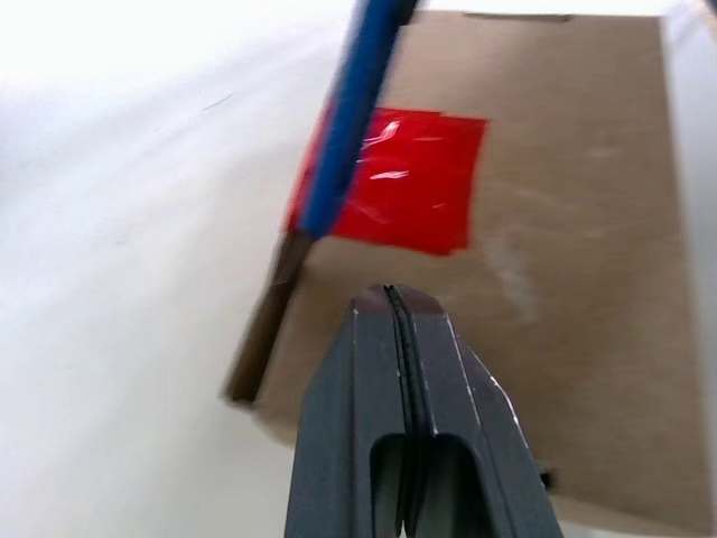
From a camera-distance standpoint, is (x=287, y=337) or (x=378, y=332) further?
(x=287, y=337)

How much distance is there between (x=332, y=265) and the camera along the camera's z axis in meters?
0.108

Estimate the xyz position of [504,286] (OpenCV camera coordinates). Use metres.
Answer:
(0.034, 0.003, 0.100)

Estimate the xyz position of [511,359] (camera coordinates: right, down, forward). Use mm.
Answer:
(32, 18, 90)

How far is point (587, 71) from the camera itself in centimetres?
13.1

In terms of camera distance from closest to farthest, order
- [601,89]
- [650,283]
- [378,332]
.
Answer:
[378,332] → [650,283] → [601,89]

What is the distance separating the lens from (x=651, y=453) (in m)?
0.076

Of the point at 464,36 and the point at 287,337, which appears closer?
the point at 287,337

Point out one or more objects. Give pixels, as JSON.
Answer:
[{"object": "tape", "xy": [408, 195]}]

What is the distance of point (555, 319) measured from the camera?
9.3 centimetres

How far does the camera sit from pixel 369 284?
0.105 metres

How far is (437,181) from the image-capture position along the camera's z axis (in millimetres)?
117

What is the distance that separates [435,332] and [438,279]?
3.4 cm

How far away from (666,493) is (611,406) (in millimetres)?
16

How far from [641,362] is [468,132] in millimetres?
73

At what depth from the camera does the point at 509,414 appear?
62 millimetres

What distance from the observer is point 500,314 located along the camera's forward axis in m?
0.096
